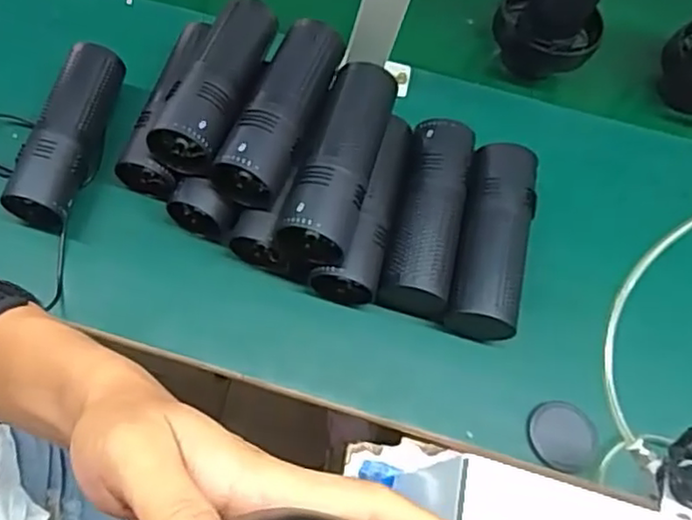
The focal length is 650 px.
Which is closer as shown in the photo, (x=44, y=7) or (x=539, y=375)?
(x=539, y=375)

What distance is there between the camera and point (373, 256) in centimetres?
53.1

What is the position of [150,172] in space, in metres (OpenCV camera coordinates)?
(-0.169, -0.075, 0.538)

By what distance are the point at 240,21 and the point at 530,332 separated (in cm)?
35.4

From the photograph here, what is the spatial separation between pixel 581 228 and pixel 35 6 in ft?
1.934

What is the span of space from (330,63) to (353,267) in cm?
18.1

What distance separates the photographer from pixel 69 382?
25.6cm

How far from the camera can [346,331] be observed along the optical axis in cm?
55.9

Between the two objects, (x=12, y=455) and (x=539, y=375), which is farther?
(x=539, y=375)

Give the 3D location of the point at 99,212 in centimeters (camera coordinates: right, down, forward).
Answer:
(-21.8, -4.2, 54.5)

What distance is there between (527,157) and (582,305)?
5.35 inches

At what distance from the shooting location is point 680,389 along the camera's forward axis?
594mm

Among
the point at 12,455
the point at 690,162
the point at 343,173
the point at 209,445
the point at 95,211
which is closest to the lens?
the point at 209,445

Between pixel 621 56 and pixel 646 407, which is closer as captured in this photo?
pixel 646 407

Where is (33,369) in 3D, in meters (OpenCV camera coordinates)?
(-0.138, 0.048, 0.272)

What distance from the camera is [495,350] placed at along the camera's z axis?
0.571 metres

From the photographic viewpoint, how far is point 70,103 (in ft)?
1.711

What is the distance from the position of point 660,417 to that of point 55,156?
526mm

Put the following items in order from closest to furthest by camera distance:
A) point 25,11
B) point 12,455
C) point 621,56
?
point 12,455, point 25,11, point 621,56

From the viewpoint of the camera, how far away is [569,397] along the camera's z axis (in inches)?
22.05

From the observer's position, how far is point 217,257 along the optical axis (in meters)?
0.554

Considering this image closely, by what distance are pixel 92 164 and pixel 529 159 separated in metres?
0.384

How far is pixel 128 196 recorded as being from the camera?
55.9cm
